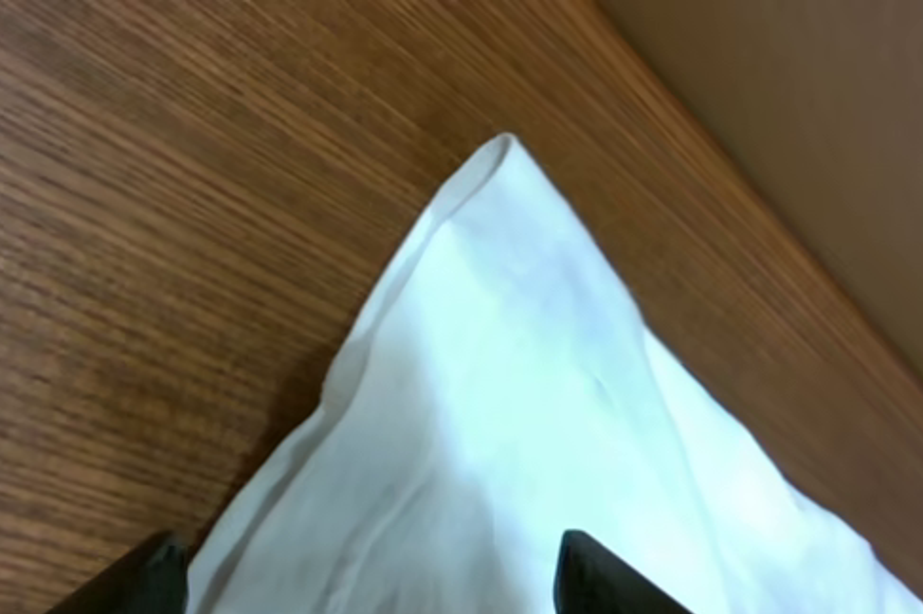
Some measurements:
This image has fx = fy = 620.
How far forward along the approach axis does the white fabric @ column 516, row 425 sit relative to the gripper's fingertips in meters?
Answer: 0.062 m
How far do I need to slide sideways to line up with the white fabric @ column 516, row 425 in meters?
Answer: right 0.037 m
